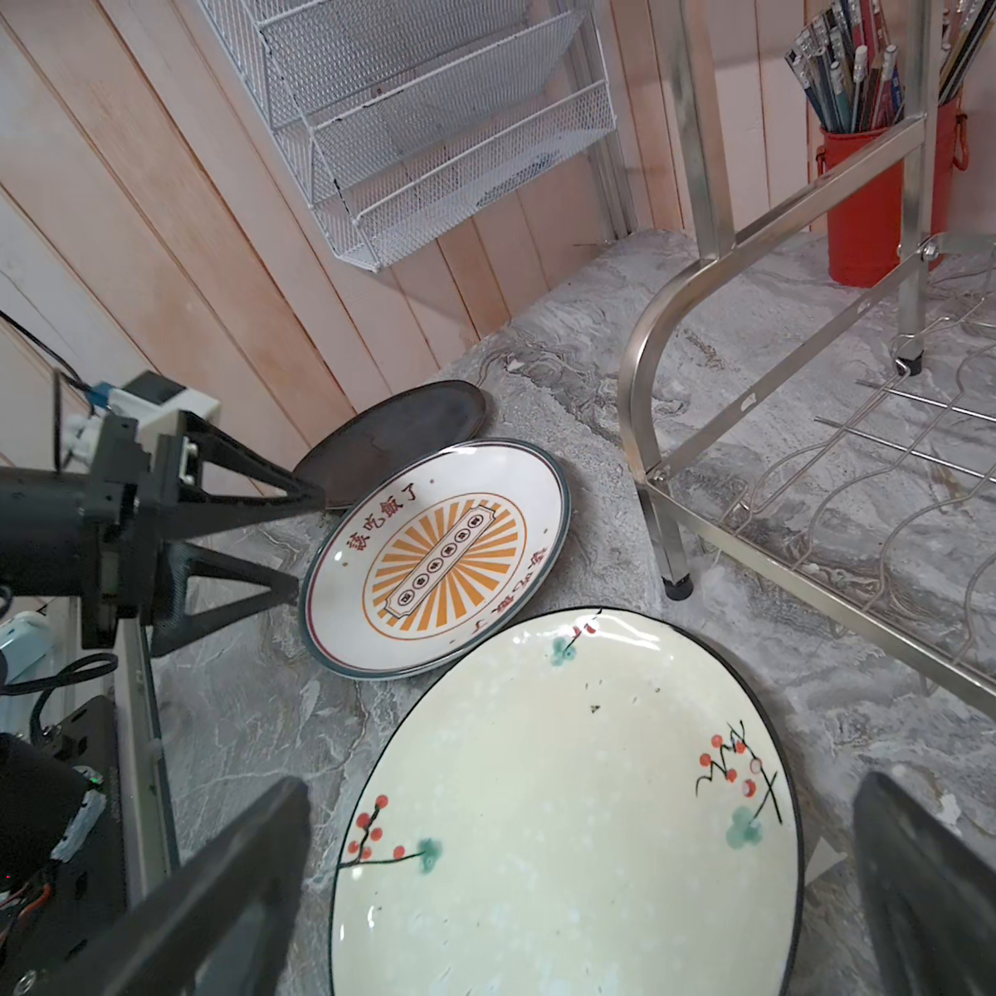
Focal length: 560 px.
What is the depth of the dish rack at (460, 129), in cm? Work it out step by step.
Physical size ≈ 33.5 cm
Edges: (272, 135), (606, 135)
Size in the image = 606 − 272 = 334 px
Distance from the camera = focal length × physical size / size in the image = 560 × 33.5 / 334 = 56.2 cm
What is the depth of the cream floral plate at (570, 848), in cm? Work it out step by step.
Physical size ≈ 19.6 cm
Edges: (358, 802), (795, 802)
Size in the image = 795 − 358 = 437 px
Distance from the camera = focal length × physical size / size in the image = 560 × 19.6 / 437 = 25.1 cm
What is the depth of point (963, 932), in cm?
6.8
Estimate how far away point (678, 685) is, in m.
0.26
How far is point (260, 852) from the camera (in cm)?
7.2
